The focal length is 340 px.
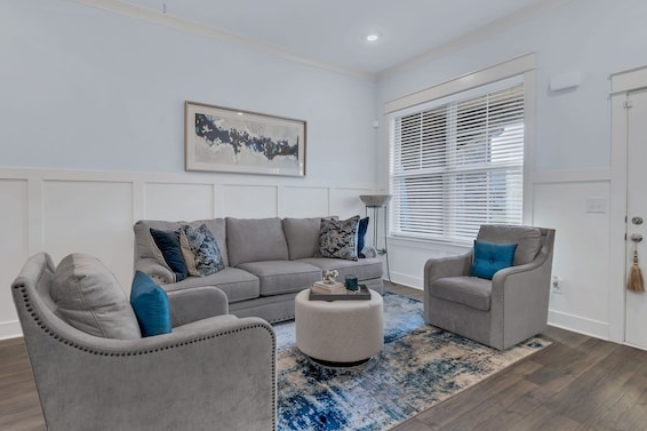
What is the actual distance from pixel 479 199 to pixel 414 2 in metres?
2.16

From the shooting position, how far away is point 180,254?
283cm

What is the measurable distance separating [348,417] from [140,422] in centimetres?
102

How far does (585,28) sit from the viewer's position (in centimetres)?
288

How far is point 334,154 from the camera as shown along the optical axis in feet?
15.3

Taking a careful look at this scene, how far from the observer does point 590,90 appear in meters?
2.87

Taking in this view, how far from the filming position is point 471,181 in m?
3.96

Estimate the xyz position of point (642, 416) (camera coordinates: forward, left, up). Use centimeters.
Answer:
(182, -168, -105)

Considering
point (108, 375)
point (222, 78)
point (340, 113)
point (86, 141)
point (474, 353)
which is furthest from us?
point (340, 113)

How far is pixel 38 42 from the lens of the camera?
2828mm

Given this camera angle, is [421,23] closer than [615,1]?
No

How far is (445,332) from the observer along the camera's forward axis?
9.62ft

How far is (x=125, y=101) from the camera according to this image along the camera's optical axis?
321 centimetres

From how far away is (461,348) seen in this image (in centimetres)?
262

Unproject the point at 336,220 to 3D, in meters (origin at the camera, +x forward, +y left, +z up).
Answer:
(4.05, -0.16, -0.05)

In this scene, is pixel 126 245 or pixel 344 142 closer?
pixel 126 245

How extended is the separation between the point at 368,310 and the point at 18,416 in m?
1.98

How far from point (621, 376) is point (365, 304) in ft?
5.62

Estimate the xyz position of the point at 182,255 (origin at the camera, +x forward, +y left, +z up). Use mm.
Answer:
(2864, 1189, -333)

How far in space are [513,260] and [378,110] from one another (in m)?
2.95

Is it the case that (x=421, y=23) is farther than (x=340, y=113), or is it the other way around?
(x=340, y=113)

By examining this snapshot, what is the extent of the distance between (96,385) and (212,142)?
115 inches

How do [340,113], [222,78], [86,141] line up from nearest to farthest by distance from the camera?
[86,141], [222,78], [340,113]
